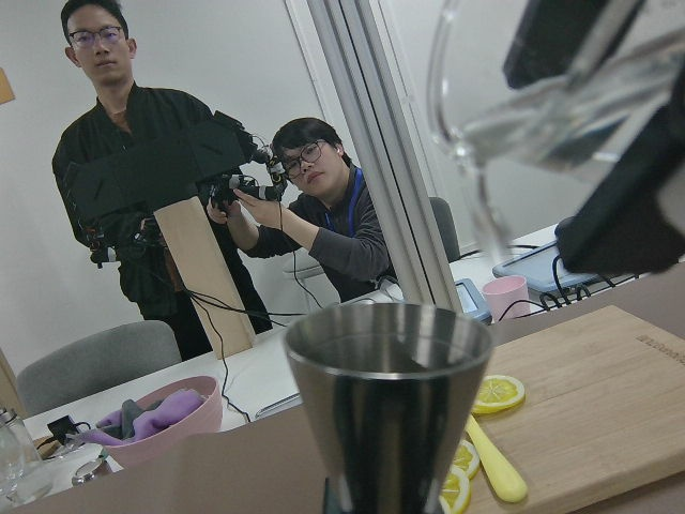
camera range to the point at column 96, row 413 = 4.1 feet
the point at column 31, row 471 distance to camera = 2.8 feet
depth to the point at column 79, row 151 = 4.8 feet
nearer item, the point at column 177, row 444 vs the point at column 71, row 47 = the point at column 177, row 444
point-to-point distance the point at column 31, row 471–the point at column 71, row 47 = 3.6 feet
